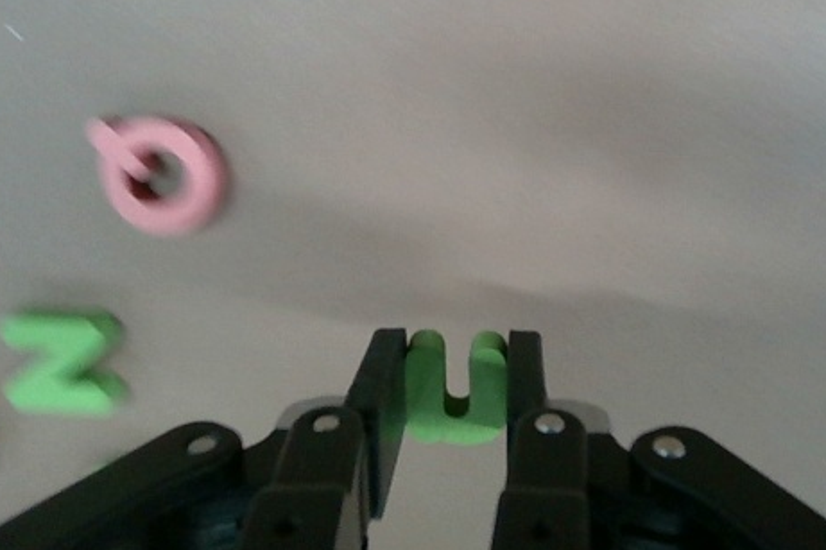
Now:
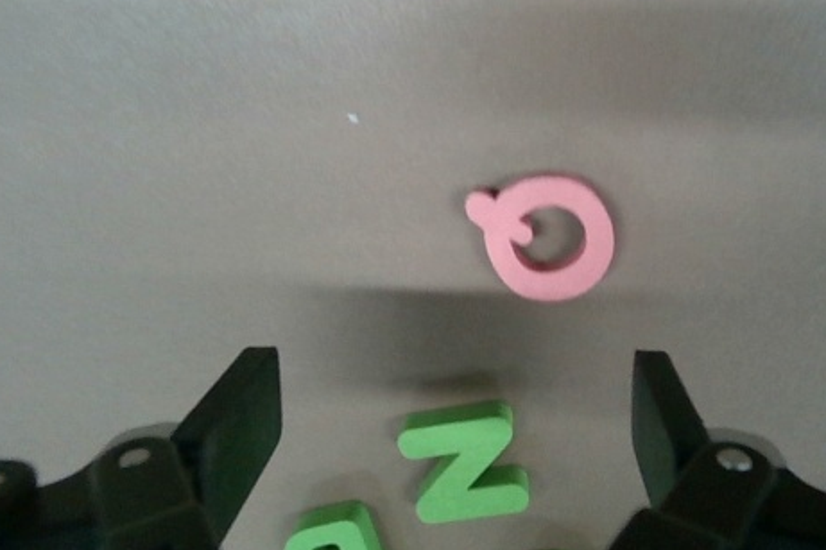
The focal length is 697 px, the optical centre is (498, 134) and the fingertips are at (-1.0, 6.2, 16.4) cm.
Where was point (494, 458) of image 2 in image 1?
[90, 363]
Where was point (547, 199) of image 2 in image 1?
[161, 142]
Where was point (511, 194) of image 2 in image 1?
[130, 128]
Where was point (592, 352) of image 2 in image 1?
[190, 285]
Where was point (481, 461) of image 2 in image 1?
[74, 363]
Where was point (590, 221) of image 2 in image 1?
[198, 172]
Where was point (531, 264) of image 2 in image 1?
[142, 196]
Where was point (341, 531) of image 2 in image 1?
out of view
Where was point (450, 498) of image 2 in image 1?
[42, 392]
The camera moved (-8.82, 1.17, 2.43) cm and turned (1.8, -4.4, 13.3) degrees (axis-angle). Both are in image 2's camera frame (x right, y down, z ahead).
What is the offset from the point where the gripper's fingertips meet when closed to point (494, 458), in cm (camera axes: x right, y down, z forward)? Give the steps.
In image 1: (90, 363)
Lens distortion: small
Without the rotation = (90, 363) rotated by (-1.8, 4.4, -13.3) degrees = (217, 458)
Parallax in x = 217 - 494 = -277 px
Pixels from centre = 217 - 498 = -281 px
Depth = (focal length * move right - pixels from centre * move ahead) / parallax = (697 * (-8.82) - (-281) * 2.43) / (-277) = (-6147.54 - (-682.83)) / (-277) = -5464.71 / (-277) = 19.7 cm
Right of the camera = (x - centre x) * depth / focal length = (494 - 498) * 19.7 / 697 = -0.1 cm
Down from the camera = (y - centre y) * depth / focal length = (458 - 134) * 19.7 / 697 = 9.2 cm
From the fingertips = (right, down, depth) - fingertips = (-0.1, 9.2, 19.7) - (-1.0, 6.2, 16.4) = (0.9, 3.0, 3.3) cm
Would closing now pinch that exact spot? no
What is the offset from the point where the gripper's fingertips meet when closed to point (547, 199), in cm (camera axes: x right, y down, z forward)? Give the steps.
In image 1: (161, 142)
Lens distortion: small
Without the rotation = (161, 142) rotated by (-1.8, 4.4, -13.3) degrees = (237, 232)
Parallax in x = 237 - 547 = -310 px
Pixels from centre = 237 - 498 = -261 px
Depth = (focal length * move right - pixels from centre * move ahead) / parallax = (697 * (-8.82) - (-261) * 2.43) / (-310) = (-6147.54 - (-634.23)) / (-310) = -5513.31 / (-310) = 17.8 cm
Right of the camera = (x - centre x) * depth / focal length = (547 - 498) * 17.8 / 697 = 1.3 cm
Down from the camera = (y - centre y) * depth / focal length = (199 - 134) * 17.8 / 697 = 1.7 cm
From the fingertips = (right, down, depth) - fingertips = (1.3, 1.7, 17.8) - (-1.0, 6.2, 16.4) = (2.3, -4.5, 1.4) cm
Would closing now pinch that exact spot? no
